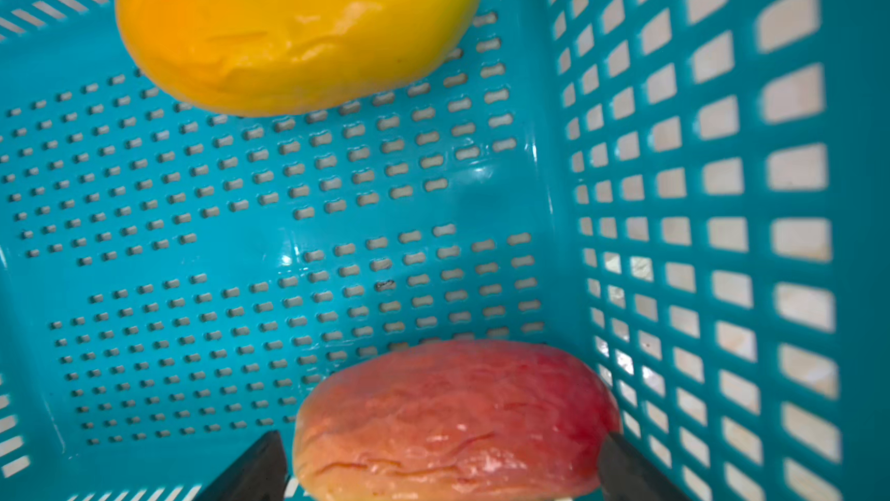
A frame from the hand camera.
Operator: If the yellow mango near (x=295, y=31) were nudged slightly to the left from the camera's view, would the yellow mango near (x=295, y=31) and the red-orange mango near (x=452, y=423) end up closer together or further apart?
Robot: Further apart.
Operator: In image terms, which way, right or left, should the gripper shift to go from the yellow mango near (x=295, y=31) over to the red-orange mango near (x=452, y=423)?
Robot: Right.
